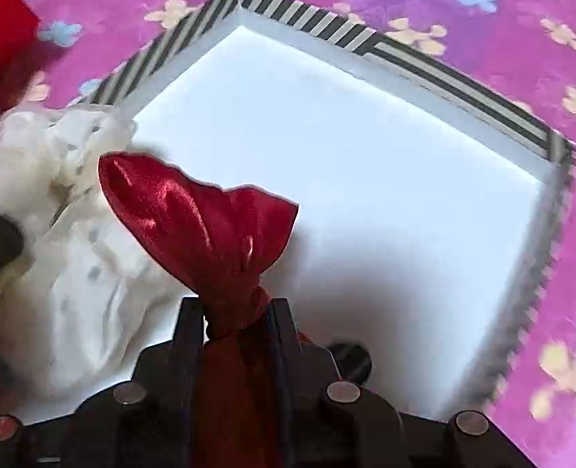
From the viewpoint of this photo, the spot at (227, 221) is 0.124 m away.
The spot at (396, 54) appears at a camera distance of 0.210 m.
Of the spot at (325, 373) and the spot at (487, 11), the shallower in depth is the spot at (325, 373).
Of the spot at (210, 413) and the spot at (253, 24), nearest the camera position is the spot at (210, 413).
